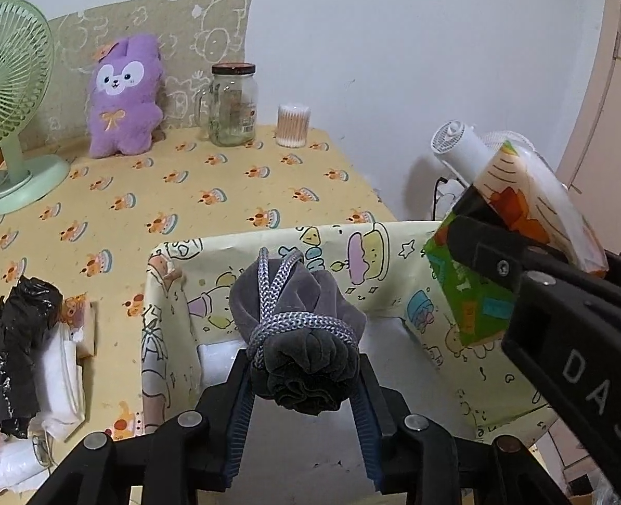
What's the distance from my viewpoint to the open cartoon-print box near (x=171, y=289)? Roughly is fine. 6 in
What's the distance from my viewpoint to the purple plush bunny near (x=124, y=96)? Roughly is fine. 16 in
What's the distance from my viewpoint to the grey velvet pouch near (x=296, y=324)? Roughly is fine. 4 in
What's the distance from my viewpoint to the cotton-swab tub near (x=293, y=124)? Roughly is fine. 20 in
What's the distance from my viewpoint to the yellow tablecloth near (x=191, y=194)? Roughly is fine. 15 in
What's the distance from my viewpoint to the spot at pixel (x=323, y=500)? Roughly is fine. 6 in
